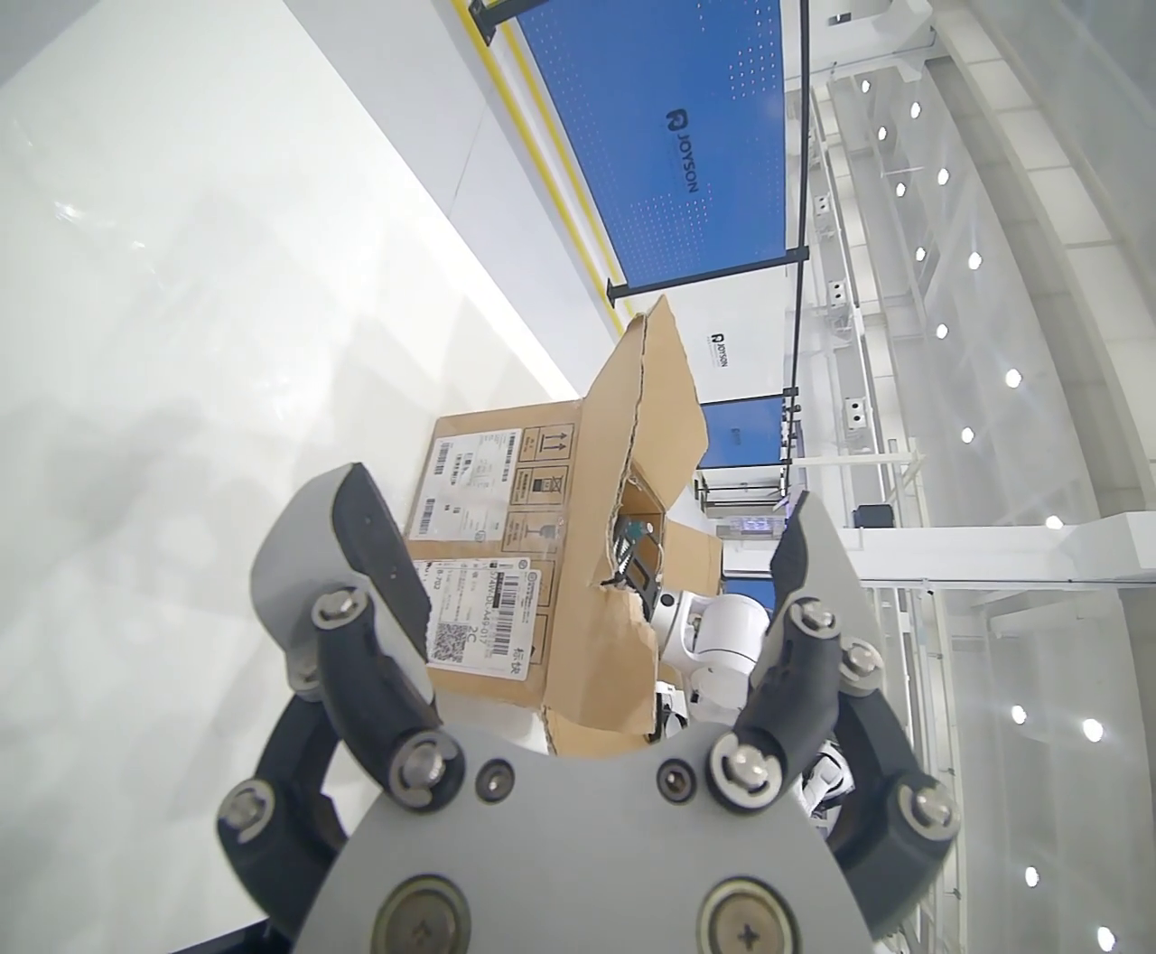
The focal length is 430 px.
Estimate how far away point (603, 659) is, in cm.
21.4
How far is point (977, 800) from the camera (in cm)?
572.2
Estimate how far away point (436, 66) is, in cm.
130.9
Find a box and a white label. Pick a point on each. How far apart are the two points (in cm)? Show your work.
Box: pixel (524, 495), depth ≈ 34.1 cm
White label: pixel (483, 604), depth ≈ 32.1 cm
Difference in the image plane ≈ 8.6 cm
Depth difference = 34.1 − 32.1 = 2.0 cm
Straight-line distance = √(difference in the image plane² + depth difference²) = √(8.6² + 2.0²) = 8.8 cm
